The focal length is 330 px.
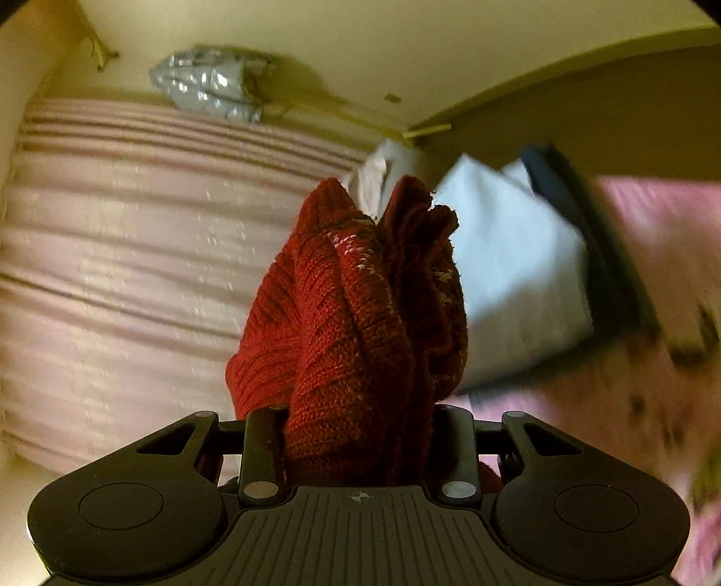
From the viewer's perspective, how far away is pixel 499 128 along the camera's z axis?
1254mm

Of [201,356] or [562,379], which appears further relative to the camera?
[201,356]

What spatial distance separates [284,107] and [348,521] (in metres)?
1.992

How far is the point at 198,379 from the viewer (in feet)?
5.937

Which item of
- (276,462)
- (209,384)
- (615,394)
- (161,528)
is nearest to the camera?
(161,528)

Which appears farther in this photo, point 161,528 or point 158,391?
point 158,391

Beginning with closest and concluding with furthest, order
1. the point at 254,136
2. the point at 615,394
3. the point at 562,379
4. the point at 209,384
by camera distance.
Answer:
the point at 615,394
the point at 562,379
the point at 254,136
the point at 209,384

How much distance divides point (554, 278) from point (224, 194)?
5.715ft

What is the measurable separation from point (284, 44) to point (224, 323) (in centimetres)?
151.3

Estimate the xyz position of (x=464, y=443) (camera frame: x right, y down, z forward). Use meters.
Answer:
(0.025, 0.032, 0.074)

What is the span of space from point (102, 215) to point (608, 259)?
2081 millimetres

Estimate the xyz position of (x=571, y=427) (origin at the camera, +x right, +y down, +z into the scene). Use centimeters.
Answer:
(24.8, 13.6, 32.1)

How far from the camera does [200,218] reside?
1.616m

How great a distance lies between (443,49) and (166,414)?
95.83 inches

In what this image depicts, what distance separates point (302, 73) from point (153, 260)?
129.1 centimetres

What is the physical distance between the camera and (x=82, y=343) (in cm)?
151.2

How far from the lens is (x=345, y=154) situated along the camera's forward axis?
174.2 cm

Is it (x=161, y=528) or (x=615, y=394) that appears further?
(x=615, y=394)

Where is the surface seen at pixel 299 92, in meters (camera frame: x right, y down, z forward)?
(-0.337, -1.233, 1.594)

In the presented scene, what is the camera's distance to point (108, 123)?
127.7 centimetres

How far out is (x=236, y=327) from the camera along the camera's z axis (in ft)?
5.928

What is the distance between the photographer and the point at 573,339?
234 mm

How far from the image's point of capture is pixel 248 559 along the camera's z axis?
0.040 metres
